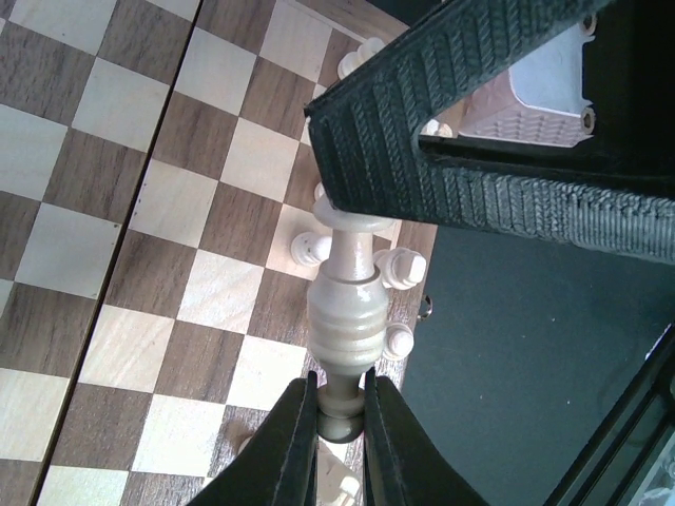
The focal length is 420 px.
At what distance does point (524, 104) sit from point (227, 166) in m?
0.156

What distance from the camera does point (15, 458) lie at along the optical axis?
0.484 ft

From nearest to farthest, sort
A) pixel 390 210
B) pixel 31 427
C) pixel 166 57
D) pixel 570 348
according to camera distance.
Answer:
1. pixel 390 210
2. pixel 31 427
3. pixel 166 57
4. pixel 570 348

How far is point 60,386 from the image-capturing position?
15.3cm

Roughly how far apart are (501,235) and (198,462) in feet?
0.707

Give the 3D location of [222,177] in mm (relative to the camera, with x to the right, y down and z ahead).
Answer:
(-51, -34, 179)

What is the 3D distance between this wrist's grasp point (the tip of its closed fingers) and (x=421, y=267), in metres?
0.072

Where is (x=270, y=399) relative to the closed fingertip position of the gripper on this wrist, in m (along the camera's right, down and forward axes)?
(-0.031, 0.031, 0.089)

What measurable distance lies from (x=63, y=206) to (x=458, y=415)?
0.765 ft

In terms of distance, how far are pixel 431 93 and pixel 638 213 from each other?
1.30 inches

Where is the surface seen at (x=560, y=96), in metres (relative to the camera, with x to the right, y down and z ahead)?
(0.154, -0.111, 0.286)

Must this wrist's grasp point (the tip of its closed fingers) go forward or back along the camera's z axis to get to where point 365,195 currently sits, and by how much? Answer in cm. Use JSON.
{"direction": "back", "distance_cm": 3.2}

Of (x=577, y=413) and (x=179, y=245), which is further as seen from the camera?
(x=577, y=413)

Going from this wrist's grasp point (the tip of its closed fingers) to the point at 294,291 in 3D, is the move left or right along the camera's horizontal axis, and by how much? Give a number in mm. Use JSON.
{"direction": "left", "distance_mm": 21}

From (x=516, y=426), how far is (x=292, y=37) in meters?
0.267

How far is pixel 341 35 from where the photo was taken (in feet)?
0.668

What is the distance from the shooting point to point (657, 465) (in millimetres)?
321

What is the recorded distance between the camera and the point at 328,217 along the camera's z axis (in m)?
0.084

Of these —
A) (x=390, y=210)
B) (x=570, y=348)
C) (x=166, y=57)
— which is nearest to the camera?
(x=390, y=210)

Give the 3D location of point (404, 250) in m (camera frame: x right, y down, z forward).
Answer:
(0.025, -0.002, 0.160)

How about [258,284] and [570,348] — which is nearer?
[258,284]

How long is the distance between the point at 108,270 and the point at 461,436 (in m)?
0.216

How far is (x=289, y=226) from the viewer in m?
0.191

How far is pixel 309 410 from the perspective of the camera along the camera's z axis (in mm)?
74

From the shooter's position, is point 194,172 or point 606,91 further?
point 194,172

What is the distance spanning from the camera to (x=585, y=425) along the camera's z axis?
0.971 ft

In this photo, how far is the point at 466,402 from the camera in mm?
255
